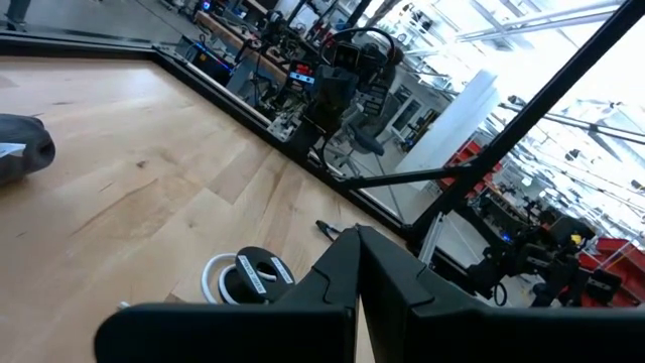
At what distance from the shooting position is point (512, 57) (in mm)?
4484

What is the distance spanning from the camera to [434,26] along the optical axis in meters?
4.832

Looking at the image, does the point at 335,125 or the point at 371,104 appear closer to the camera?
the point at 371,104

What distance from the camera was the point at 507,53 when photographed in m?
4.536

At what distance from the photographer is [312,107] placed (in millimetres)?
714

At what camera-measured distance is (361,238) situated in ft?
0.305

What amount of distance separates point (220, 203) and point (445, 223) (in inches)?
24.18

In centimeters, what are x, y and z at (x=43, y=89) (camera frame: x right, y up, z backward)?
(-34.2, 11.6, -39.3)

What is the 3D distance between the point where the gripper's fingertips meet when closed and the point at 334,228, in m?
0.465

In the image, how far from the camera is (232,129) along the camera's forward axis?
0.678 meters

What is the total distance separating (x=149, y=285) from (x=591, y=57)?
2.847 feet

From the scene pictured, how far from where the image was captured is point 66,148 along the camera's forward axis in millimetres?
334

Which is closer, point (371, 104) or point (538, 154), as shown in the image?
point (371, 104)

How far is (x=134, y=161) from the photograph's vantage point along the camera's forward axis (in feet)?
1.272

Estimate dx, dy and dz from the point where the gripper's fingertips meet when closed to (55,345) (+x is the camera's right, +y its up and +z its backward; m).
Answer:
(-0.172, -0.078, -0.085)

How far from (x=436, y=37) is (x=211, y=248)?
5.355 metres

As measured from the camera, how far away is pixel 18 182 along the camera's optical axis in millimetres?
269

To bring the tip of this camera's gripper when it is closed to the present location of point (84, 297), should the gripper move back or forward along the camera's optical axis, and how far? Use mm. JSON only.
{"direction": "forward", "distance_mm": 117}

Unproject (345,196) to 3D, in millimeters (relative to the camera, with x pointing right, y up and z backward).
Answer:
(49, -28, -777)

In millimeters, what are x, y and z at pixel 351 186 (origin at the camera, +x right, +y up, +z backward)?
(64, -4, -784)

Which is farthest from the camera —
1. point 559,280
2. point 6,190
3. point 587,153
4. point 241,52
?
point 587,153

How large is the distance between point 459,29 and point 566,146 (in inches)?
86.85

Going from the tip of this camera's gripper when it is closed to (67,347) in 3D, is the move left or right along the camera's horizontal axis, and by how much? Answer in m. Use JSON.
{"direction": "left", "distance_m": 0.168}

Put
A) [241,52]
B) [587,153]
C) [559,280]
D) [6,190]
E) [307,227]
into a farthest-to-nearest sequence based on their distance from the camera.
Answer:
1. [587,153]
2. [241,52]
3. [559,280]
4. [307,227]
5. [6,190]

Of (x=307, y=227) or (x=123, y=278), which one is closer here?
(x=123, y=278)

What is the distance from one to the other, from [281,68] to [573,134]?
412.1cm

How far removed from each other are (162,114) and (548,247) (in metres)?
0.841
